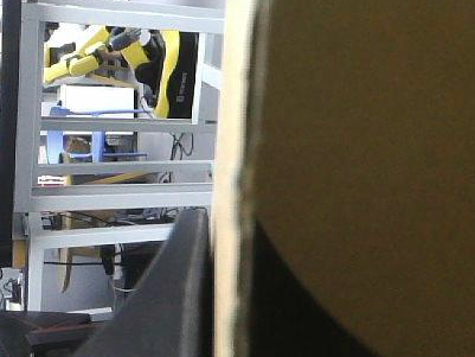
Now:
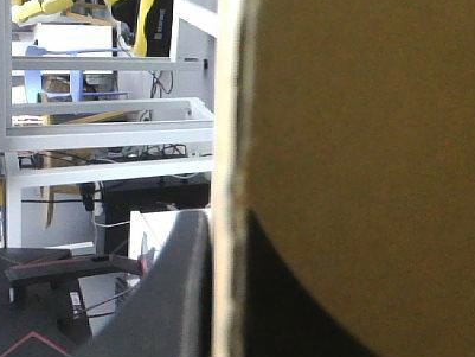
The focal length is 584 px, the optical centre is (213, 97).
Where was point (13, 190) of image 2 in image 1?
[36, 251]
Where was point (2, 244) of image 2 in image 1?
[23, 308]
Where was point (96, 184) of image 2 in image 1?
[117, 246]
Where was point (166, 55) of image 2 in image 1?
[187, 117]
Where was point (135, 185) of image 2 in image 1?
[156, 248]
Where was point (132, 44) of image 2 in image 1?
[154, 106]
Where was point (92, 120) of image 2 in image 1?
[113, 181]
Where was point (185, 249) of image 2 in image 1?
on the gripper
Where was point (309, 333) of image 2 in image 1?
on the gripper
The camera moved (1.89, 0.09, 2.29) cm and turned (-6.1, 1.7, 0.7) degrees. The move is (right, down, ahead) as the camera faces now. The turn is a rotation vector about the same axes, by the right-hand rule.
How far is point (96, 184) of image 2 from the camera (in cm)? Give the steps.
In image 1: (117, 246)
Lens distortion: small
With the camera's turn undone = (117, 246) rotated by (6.1, -1.7, -0.7) degrees = (103, 183)
Shift in x = 103 - 96 = 7 px, too small to triangulate
Depth by eye ≈ 214.3 cm
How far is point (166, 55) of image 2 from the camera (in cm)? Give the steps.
In image 1: (187, 117)
Lens distortion: small
With the camera's turn undone = (187, 117) rotated by (6.1, -1.7, -0.7) degrees = (169, 55)
Shift in x = 169 - 166 = 3 px, too small to triangulate
Depth by eye ≈ 323.0 cm
